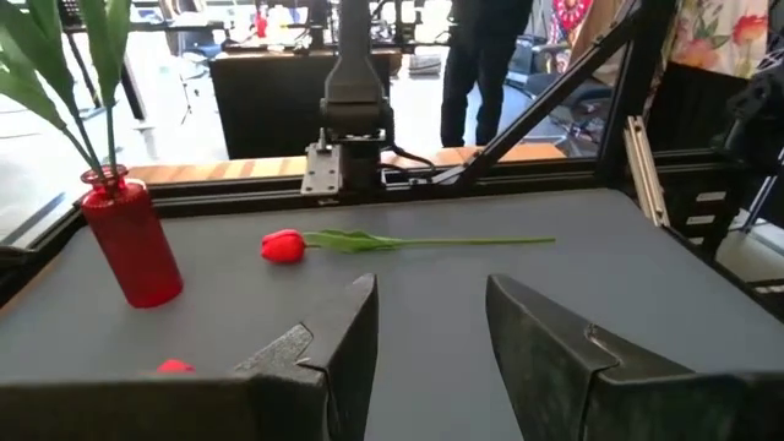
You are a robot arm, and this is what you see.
Q1. From where the fingers are now, what move reaches the long leaf seen at (22, 37)? Give all three directions. I need it in millimeters.
A1. Left 236 millimetres, up 80 millimetres, forward 164 millimetres.

